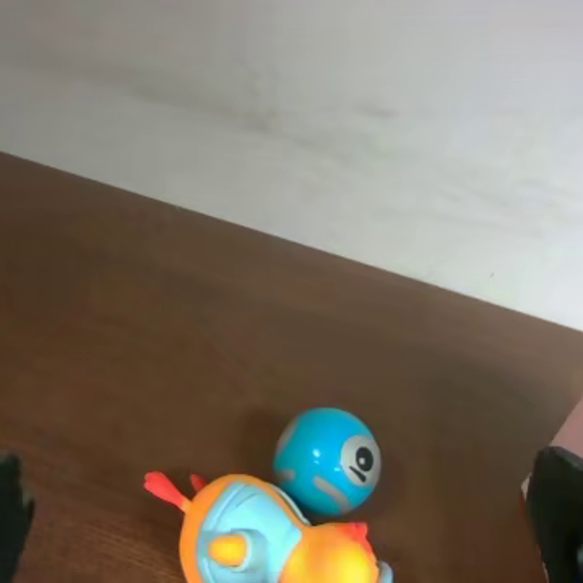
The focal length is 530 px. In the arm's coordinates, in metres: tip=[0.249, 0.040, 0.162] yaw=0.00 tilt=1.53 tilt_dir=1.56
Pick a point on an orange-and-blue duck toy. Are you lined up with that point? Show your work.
Orange-and-blue duck toy: pixel (252, 543)
Spot straight below the gripper: below the picture
Offset right in the picture ≈ 0.017 m
Offset up in the picture ≈ 0.075 m
Picture right, in the arm's axes = (cos(yaw), sin(yaw)) = (cos(0.00), sin(0.00)) = (1.000, 0.000)
Picture up, in the arm's axes = (-sin(yaw), cos(yaw)) = (0.000, 1.000)
Move = offset right · picture right + offset up · picture up = 0.017 · (1.000, 0.000) + 0.075 · (0.000, 1.000) = (0.017, 0.075) m
Goal = tip + move = (0.249, 0.040) + (0.017, 0.075) = (0.266, 0.115) m
Length of the move = √(0.017² + 0.075²) = 0.077 m
Lined up (within 0.02 m)? 0.077 ≥ 0.02, so no
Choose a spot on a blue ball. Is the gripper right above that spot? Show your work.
Blue ball: pixel (327, 450)
Spot straight below the gripper: below the picture
Offset right in the picture ≈ 0.052 m
Offset up in the picture ≈ 0.132 m
Picture right, in the arm's axes = (cos(yaw), sin(yaw)) = (cos(0.00), sin(0.00)) = (1.000, 0.000)
Picture up, in the arm's axes = (-sin(yaw), cos(yaw)) = (0.000, 1.000)
Move = offset right · picture right + offset up · picture up = 0.052 · (1.000, 0.000) + 0.132 · (0.000, 1.000) = (0.052, 0.132) m
Goal = tip + move = (0.249, 0.040) + (0.052, 0.132) = (0.301, 0.172) m
Length of the move = √(0.052² + 0.132²) = 0.142 m
Lined up (within 0.02 m)? 0.142 ≥ 0.02, so no
